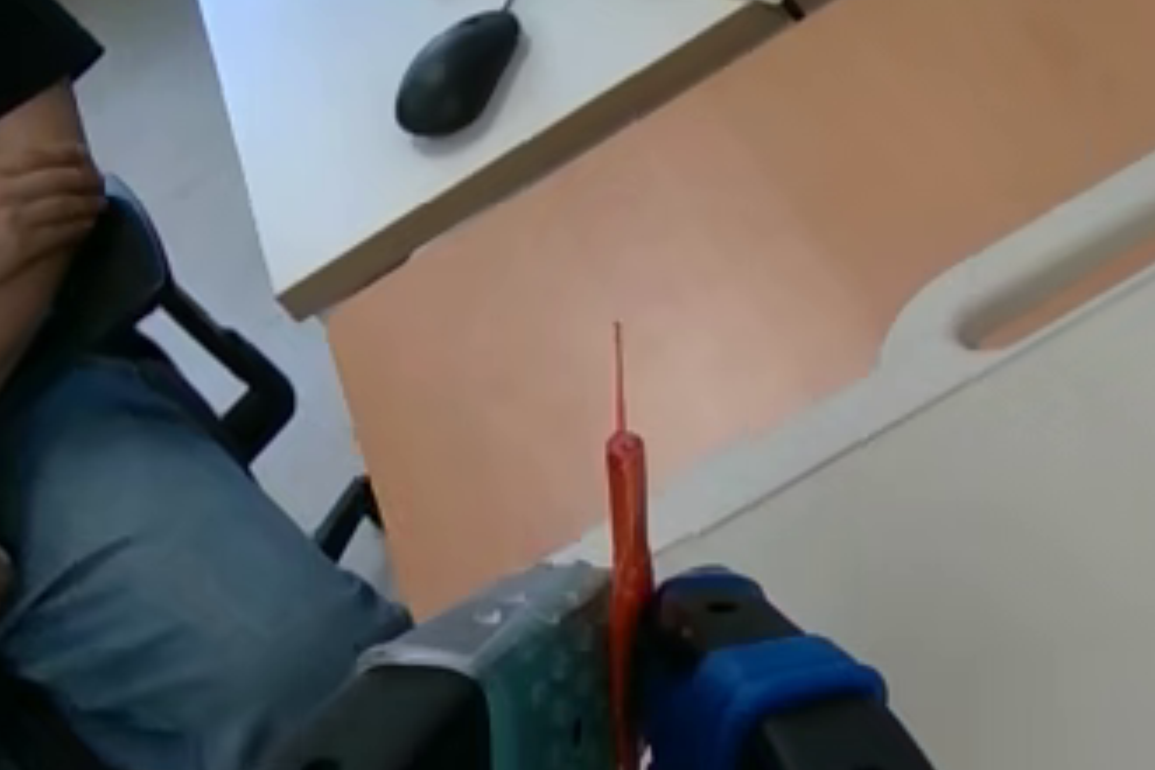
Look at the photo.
| the mouse at (449, 85)_width | 0.05 m |
| the mouse at (449, 85) camera depth | 0.82 m |
| length (the mouse at (449, 85)) | 0.10 m |
